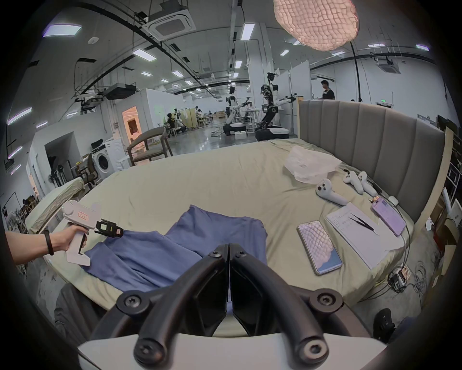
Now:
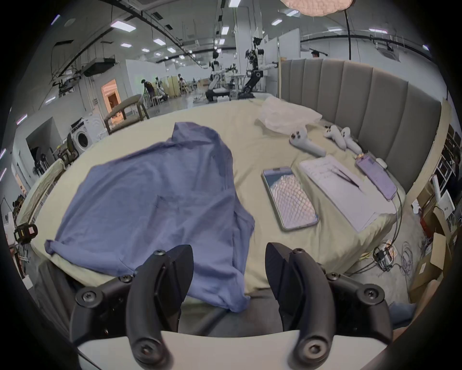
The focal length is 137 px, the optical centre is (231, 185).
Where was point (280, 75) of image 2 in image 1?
[298, 114]
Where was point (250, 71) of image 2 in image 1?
[265, 107]
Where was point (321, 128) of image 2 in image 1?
[341, 172]
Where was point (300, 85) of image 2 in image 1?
[318, 127]
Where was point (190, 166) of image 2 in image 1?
[235, 220]
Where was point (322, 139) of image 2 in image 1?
[342, 185]
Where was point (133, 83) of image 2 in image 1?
[153, 112]
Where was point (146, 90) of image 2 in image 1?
[166, 121]
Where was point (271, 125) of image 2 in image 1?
[299, 177]
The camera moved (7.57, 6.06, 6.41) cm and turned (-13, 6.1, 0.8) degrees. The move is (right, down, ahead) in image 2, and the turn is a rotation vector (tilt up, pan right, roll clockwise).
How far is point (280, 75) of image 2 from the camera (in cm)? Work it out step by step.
In image 1: (298, 114)
Lens distortion: too large to triangulate
Depth by eye ≈ 83.5 cm
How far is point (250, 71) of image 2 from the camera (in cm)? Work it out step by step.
In image 1: (265, 107)
Lens distortion: too large to triangulate
Depth by eye ≈ 201.9 cm
